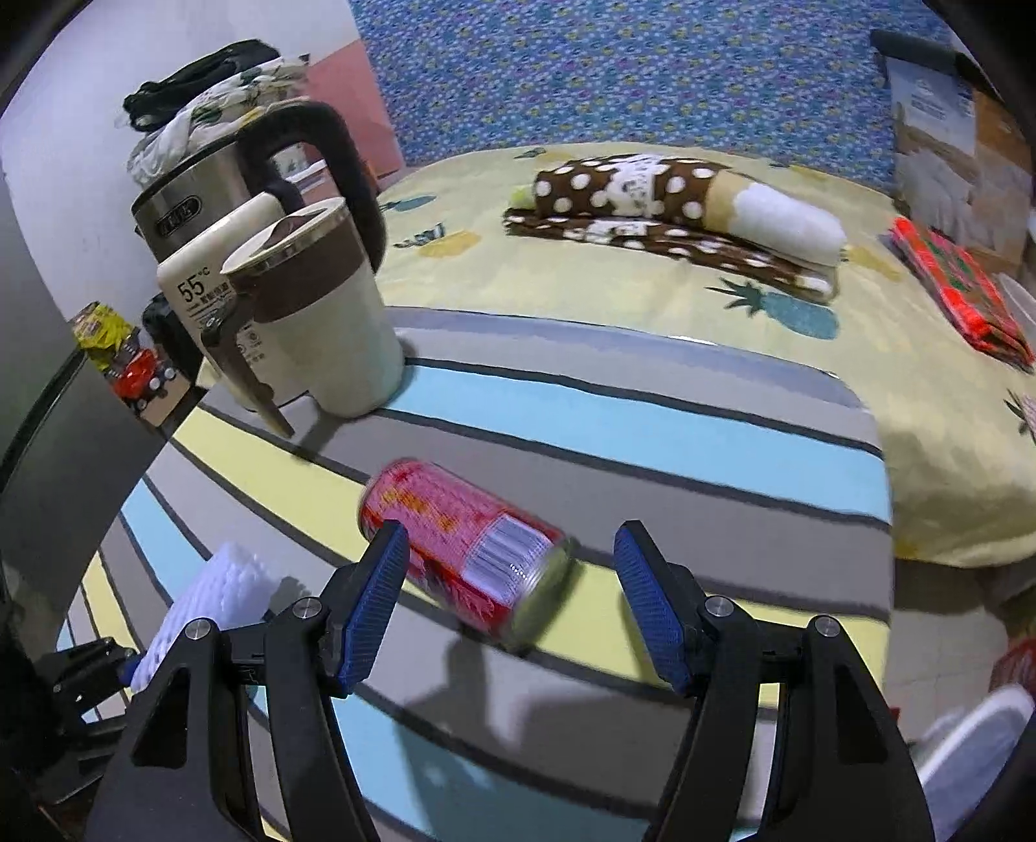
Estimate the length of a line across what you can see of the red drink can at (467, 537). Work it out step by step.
True span ≈ 4.7 cm
Edge pixels: (431, 596), (494, 494)
Apparent span = √((494 - 431)² + (596 - 494)²) = 120 px
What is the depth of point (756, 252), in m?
0.424
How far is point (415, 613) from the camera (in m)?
0.169
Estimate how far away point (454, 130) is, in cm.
105.7
